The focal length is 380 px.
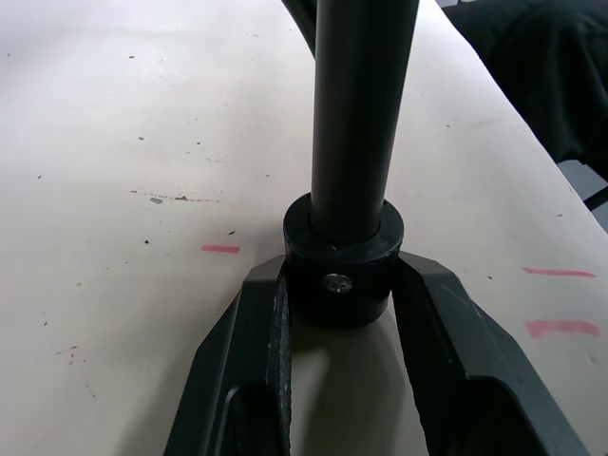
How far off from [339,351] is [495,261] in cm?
6.2

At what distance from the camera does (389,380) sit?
91 mm

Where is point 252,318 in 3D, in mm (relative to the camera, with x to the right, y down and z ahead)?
(-9, 16, 68)

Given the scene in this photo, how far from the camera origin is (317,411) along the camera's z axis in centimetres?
8.5

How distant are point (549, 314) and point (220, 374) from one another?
97 millimetres

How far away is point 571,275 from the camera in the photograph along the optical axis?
118mm

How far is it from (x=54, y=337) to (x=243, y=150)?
0.295ft

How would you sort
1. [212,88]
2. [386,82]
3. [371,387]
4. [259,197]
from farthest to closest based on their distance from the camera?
[212,88], [259,197], [371,387], [386,82]

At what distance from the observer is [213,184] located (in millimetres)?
135

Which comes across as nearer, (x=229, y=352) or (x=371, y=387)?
(x=229, y=352)

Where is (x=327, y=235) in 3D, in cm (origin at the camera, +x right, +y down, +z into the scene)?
(0.5, 0.1, 8.1)

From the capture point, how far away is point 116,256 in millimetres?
110

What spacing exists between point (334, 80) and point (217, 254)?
0.227 feet

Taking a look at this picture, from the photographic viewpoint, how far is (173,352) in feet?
0.302

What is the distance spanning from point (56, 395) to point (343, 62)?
9.2 centimetres

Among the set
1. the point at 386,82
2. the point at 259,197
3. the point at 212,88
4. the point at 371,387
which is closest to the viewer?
the point at 386,82

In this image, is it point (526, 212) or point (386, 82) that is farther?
point (526, 212)

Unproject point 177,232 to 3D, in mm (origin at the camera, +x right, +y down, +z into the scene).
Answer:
(-40, 1, 119)

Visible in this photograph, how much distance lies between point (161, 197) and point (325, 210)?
74 mm

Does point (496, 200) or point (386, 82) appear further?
point (496, 200)

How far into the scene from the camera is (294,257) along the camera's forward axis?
0.274 feet

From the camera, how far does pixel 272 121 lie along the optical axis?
0.165 m

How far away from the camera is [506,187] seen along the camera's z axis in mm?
148
